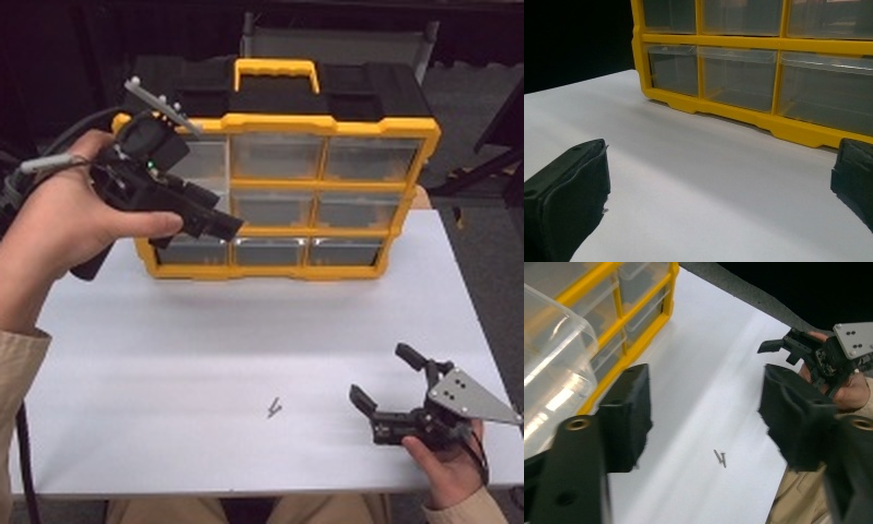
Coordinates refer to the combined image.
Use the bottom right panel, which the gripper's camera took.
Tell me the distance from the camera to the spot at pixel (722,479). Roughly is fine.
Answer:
About 0.4 metres
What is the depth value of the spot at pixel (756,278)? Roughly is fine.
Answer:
About 1.4 metres
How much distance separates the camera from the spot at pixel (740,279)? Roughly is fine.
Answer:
About 1.4 metres
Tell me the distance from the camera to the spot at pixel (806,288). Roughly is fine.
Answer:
About 1.2 metres
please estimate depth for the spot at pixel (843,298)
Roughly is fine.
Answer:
About 1.2 metres
